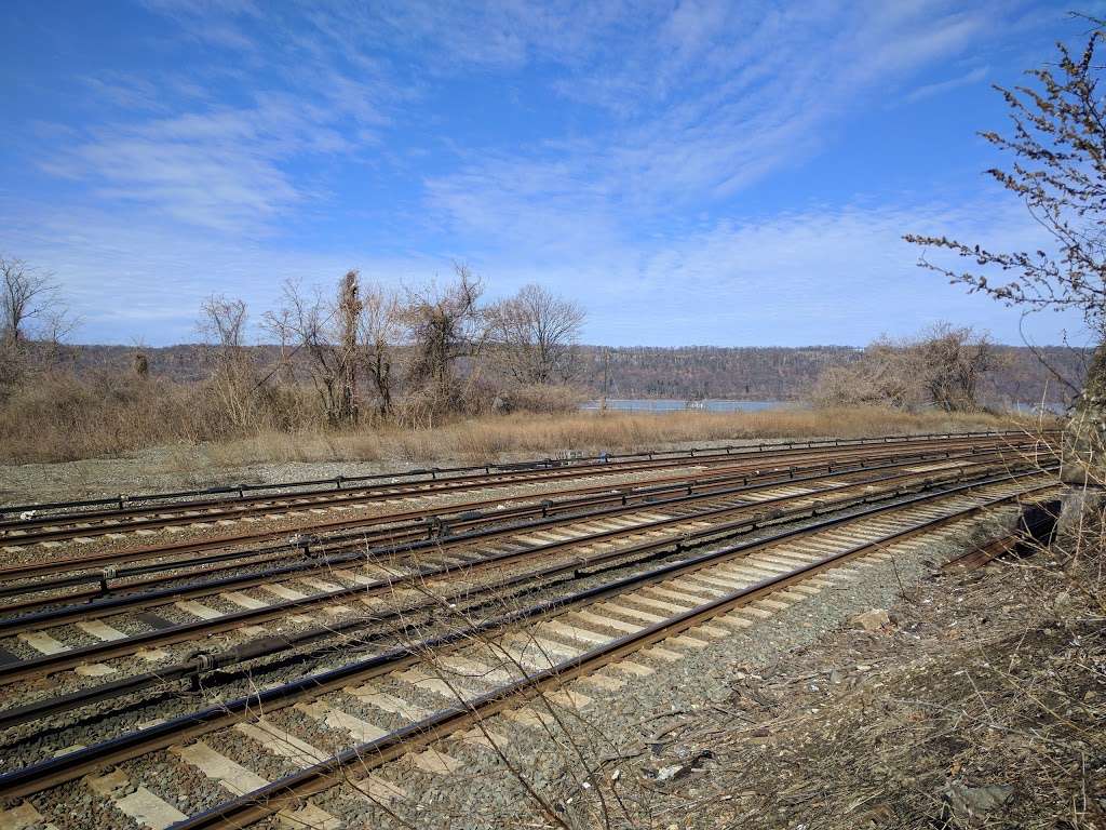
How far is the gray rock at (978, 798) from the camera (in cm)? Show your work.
Edges: (942, 793), (1013, 797)
True span ~ 29.1 cm
Apparent span = sqrt((1013 - 942)**2 + (797 - 793)**2) = 71 px
Focal length ~ 670 px
Depth = focal length * true span / apparent span = 670 * 29.1 / 71 = 274.6 cm
